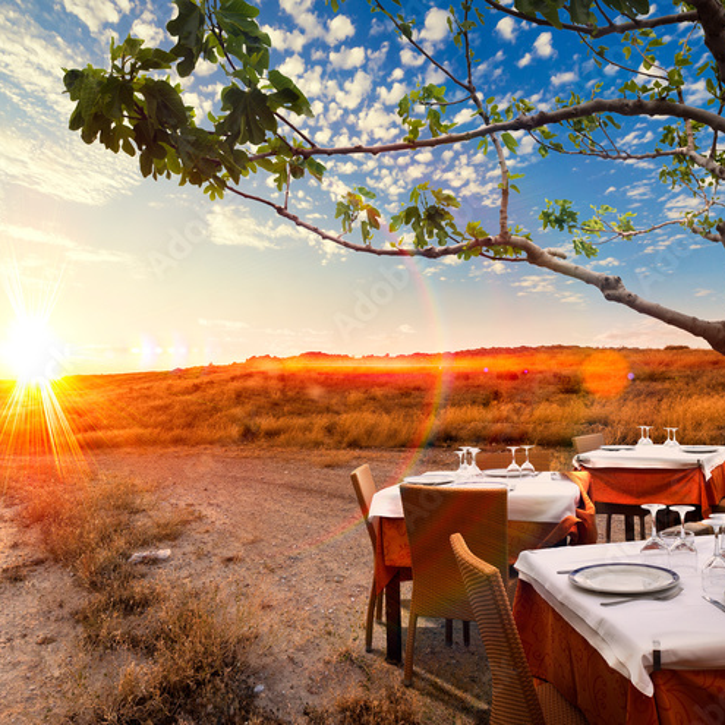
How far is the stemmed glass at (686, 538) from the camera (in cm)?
239.8
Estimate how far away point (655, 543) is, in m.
2.354
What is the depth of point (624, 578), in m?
2.041
